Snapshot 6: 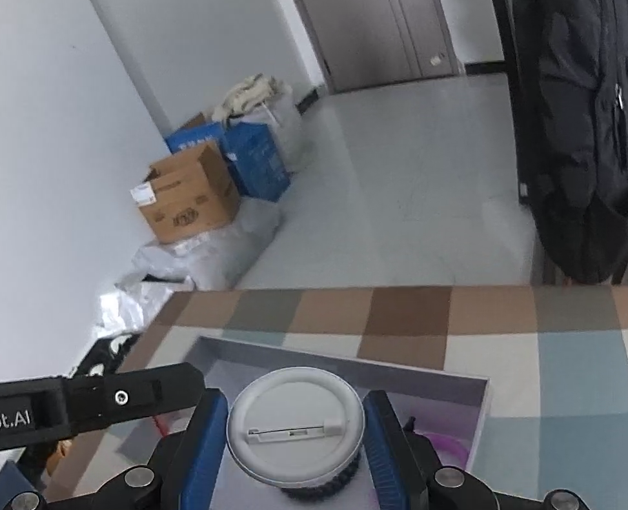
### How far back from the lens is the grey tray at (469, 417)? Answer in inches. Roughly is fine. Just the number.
7

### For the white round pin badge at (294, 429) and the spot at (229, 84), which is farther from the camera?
spot at (229, 84)

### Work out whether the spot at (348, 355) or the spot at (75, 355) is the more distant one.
spot at (75, 355)

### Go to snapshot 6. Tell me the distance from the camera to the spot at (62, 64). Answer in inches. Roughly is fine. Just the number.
37

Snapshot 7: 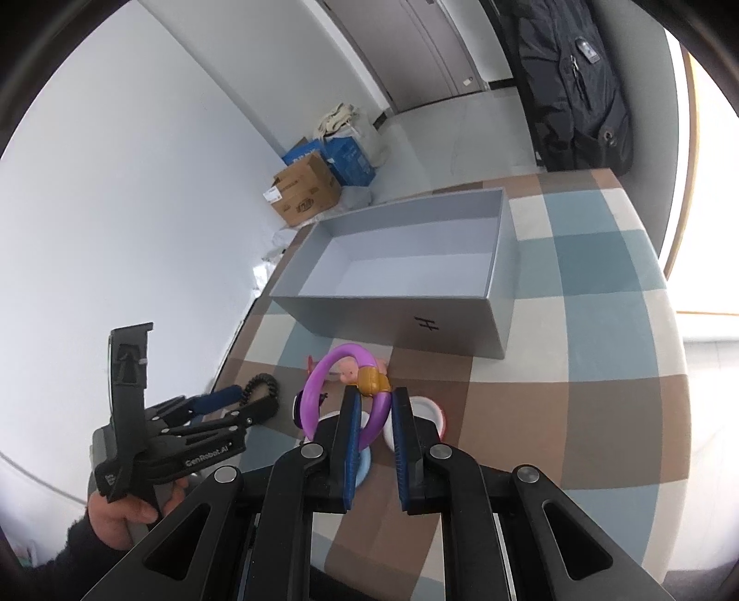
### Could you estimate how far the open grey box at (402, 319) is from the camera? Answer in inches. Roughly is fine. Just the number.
7

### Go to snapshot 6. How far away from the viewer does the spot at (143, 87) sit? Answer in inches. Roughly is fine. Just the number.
49

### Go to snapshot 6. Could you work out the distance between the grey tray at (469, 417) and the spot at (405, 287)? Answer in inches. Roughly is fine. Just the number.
6

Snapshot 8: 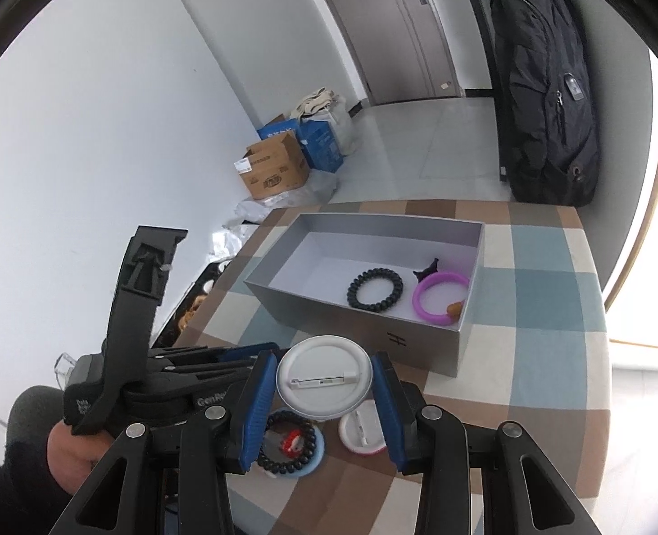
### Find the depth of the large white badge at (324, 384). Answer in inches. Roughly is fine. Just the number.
4

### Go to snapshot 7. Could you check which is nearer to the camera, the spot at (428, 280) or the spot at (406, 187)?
spot at (428, 280)

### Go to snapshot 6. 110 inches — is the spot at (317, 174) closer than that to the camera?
yes

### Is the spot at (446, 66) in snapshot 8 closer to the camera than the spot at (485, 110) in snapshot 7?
no

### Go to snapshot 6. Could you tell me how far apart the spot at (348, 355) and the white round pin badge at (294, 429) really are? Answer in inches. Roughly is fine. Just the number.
7

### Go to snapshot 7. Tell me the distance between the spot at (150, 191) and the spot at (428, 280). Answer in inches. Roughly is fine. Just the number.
43

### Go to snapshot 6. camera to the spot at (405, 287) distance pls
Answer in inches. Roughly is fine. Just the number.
12

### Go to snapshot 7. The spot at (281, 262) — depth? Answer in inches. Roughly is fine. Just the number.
16

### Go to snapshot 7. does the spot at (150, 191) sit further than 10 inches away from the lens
yes

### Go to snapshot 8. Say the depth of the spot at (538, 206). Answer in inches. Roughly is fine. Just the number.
10

